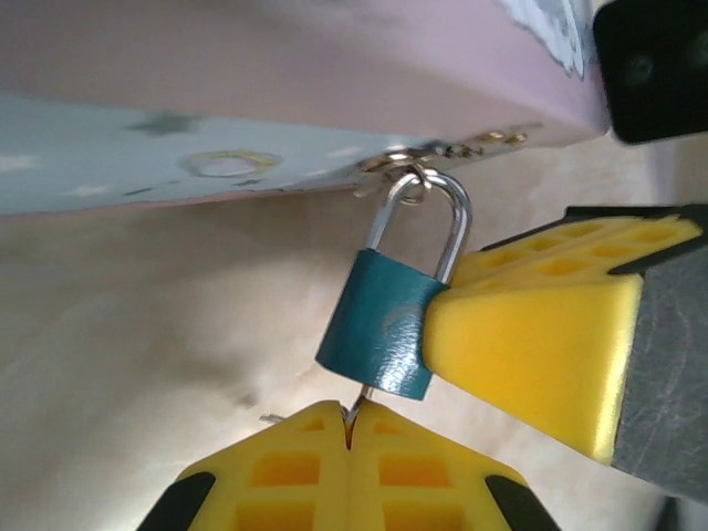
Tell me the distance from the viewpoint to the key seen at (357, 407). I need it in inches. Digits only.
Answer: 3.5
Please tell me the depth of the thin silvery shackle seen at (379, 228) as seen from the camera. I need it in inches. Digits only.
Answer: 3.5
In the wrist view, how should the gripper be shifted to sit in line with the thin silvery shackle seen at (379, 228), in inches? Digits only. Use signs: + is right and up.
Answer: (0.2, 1.6)
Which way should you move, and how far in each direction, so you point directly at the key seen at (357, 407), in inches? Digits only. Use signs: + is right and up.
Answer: (0.1, 0.3)
